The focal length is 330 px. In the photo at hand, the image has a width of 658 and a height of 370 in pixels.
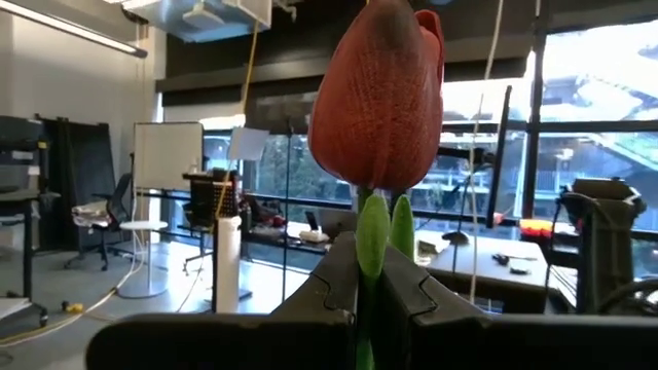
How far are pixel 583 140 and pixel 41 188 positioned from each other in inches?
170.67

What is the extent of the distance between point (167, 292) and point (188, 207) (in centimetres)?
125.2

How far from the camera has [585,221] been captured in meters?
0.490

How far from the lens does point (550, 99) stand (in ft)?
9.499

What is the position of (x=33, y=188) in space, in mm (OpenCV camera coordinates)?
(-2142, 2, 2360)

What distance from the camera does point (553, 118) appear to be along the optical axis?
290.4 centimetres

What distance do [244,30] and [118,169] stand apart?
7.971 feet

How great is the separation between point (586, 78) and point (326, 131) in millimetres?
3570

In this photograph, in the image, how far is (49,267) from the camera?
3605 mm

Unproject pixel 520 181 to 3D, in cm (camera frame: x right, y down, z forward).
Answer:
(174.9, -6.5, 305.8)

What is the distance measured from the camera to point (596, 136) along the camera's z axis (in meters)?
2.803

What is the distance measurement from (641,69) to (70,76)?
5.600 m

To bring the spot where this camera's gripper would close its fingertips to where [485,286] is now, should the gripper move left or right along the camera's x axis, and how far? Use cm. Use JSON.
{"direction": "right", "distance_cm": 38.6}

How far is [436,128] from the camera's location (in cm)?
8.8

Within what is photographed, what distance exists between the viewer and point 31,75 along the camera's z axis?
11.561ft

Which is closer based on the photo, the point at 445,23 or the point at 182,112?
the point at 445,23

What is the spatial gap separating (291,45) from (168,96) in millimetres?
1898

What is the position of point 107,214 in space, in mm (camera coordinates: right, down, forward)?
(-2486, 287, 3652)

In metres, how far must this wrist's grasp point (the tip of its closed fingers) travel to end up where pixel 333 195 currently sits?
3.550

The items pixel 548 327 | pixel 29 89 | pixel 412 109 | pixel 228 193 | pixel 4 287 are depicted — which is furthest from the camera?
pixel 29 89

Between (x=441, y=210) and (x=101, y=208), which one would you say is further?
(x=101, y=208)

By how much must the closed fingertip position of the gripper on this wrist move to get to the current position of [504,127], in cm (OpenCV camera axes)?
(45.5, -18.2, 78.2)

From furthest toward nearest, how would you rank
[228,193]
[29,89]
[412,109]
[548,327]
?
[29,89]
[228,193]
[412,109]
[548,327]

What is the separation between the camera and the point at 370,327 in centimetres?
8.2

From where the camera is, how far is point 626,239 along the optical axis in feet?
1.442

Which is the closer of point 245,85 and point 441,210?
point 441,210

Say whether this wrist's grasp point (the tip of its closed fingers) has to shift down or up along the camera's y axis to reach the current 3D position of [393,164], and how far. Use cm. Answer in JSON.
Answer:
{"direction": "up", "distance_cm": 2.5}
